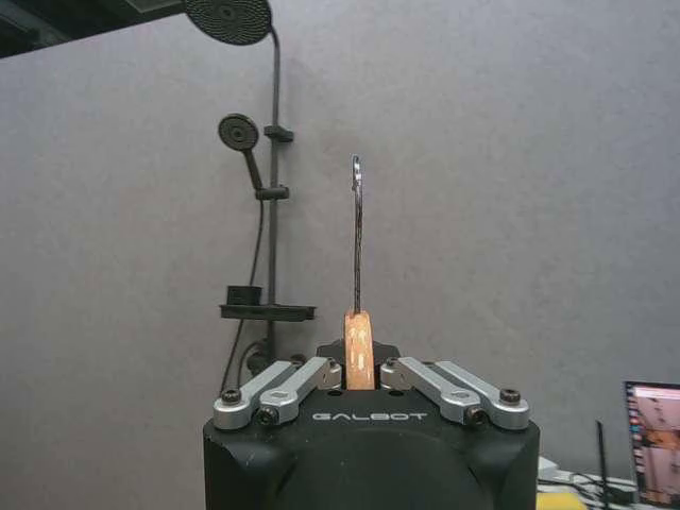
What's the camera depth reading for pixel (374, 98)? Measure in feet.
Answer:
That's 4.1 feet.
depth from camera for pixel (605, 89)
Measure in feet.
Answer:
Close to 3.4 feet.
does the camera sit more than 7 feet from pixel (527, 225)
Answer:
No
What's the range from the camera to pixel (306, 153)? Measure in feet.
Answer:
Maybe 4.3 feet.
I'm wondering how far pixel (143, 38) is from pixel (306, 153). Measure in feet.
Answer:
Roughly 2.9 feet in a straight line.
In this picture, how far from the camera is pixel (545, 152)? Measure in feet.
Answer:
3.6 feet from the camera.
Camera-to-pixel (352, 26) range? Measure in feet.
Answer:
It's about 4.2 feet away.
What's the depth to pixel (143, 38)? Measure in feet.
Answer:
Around 5.2 feet.
